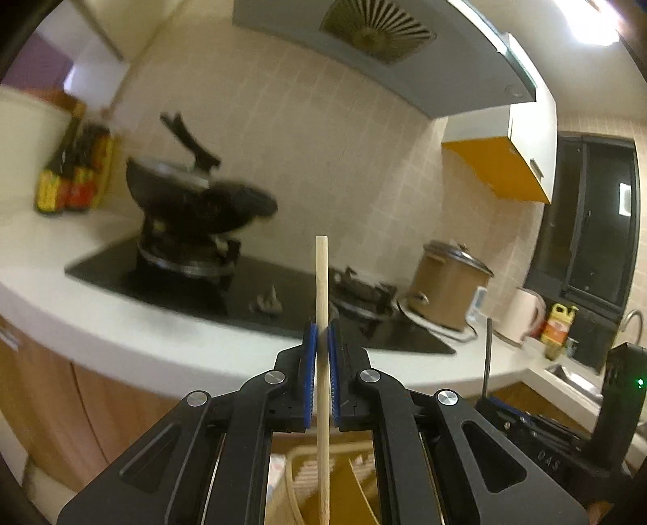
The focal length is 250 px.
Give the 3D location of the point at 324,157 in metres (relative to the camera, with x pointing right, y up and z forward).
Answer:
(0.002, 0.367, 0.770)

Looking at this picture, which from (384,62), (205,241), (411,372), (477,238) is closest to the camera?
(411,372)

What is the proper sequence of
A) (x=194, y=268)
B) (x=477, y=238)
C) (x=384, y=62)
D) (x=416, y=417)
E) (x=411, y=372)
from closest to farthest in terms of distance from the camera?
1. (x=416, y=417)
2. (x=411, y=372)
3. (x=194, y=268)
4. (x=384, y=62)
5. (x=477, y=238)

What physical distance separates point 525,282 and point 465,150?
0.890m

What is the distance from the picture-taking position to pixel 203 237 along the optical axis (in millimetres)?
427

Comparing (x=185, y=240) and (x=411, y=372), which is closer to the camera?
(x=411, y=372)

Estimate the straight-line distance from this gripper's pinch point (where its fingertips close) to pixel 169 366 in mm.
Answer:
167

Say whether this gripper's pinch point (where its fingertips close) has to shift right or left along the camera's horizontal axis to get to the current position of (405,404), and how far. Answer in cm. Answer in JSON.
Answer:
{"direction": "right", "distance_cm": 2.5}

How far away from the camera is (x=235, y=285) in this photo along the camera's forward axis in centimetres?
42.7

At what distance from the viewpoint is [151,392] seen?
199mm

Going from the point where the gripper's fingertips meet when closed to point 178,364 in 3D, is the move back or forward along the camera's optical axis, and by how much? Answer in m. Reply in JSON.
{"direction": "forward", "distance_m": 0.061}

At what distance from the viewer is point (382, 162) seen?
0.839 meters

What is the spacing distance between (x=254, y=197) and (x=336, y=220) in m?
0.672

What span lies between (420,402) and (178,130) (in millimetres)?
470

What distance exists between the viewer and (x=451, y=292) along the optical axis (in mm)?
683

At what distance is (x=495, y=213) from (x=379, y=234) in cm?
79.5

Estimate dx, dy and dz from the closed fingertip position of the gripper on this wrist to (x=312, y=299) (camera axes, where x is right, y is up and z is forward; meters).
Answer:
(-0.023, -0.031, 0.381)

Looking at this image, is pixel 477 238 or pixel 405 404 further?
pixel 477 238

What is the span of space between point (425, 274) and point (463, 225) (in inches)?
20.28

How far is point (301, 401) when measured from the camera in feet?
0.235

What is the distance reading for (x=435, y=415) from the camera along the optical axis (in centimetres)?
6.2

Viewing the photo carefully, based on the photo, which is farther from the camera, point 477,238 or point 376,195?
point 477,238

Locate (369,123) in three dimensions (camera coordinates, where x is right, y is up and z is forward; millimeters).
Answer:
(167, 523, 782)

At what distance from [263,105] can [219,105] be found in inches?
5.69

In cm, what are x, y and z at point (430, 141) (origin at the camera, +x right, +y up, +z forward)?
(45.2, 53.5, 88.0)

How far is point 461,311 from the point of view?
679 millimetres

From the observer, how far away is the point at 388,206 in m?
0.897
